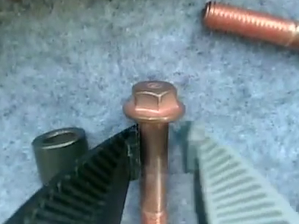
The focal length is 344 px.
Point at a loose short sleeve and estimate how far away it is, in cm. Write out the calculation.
Location: (59, 150)
Opposite edges: (37, 161), (87, 143)
Span in the image = √((87 − 37)² + (161 − 143)²) = 53 px
Real span ≈ 1.7 cm
Depth = focal length × real span / span in the image = 344 × 1.7 / 53 = 11.0 cm
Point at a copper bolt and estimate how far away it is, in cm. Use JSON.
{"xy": [152, 106], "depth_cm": 10.1}
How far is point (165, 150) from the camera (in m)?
0.11
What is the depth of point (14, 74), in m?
0.11
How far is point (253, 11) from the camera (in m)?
0.10
